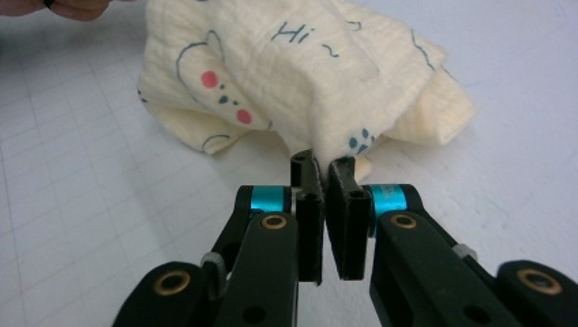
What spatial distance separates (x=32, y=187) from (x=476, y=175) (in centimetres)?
26.6

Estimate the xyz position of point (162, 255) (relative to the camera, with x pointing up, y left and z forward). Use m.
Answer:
(-0.048, 0.065, 0.152)

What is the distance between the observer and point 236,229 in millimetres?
75

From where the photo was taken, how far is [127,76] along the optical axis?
0.236m

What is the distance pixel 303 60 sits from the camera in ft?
0.374

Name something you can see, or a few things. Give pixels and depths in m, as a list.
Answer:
- cream cloth [300, 75]: 0.114 m

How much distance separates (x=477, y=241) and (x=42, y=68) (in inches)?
13.36

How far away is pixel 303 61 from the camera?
11.4 centimetres

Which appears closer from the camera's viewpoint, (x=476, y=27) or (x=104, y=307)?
(x=104, y=307)

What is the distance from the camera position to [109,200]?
0.172 metres

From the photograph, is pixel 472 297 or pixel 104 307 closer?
pixel 472 297

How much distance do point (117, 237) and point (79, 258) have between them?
0.020 metres

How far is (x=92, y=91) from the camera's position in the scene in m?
0.228

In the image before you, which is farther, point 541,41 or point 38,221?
point 541,41

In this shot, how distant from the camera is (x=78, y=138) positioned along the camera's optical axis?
201 millimetres

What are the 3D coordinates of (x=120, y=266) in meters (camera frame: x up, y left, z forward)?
(-0.053, 0.085, 0.150)

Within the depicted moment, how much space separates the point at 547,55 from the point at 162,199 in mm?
299

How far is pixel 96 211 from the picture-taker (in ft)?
0.551
